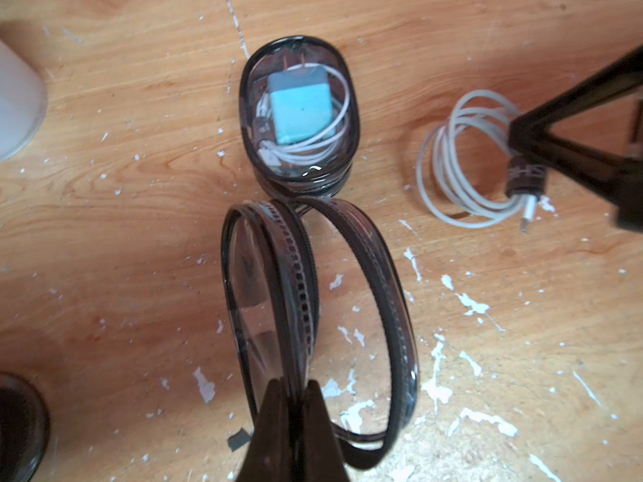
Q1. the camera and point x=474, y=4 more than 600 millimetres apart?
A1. Nope.

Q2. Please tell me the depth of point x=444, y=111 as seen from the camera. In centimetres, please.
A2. Approximately 22.5 centimetres.

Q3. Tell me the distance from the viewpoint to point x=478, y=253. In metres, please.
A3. Approximately 0.200 metres.

